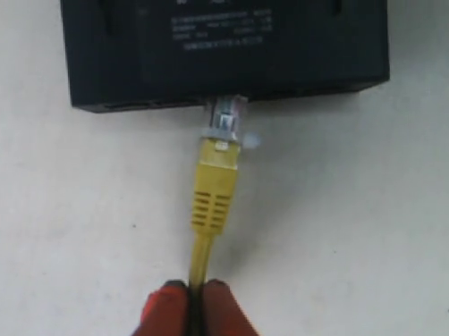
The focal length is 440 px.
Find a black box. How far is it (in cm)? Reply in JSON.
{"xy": [141, 54], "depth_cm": 11.0}
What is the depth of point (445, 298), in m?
0.14
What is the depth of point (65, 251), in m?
0.14
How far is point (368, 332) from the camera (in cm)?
13.9
